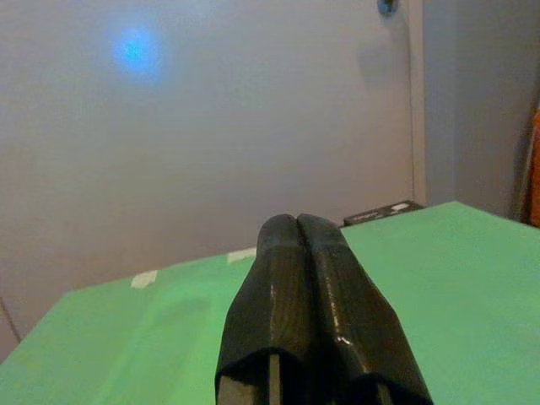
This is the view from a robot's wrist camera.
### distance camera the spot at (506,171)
35.9 in

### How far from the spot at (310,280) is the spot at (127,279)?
19.0 in

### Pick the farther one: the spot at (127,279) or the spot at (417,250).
the spot at (127,279)

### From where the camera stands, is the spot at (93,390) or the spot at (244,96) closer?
the spot at (93,390)

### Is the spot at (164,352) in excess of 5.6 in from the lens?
yes

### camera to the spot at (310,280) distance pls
2.7 in

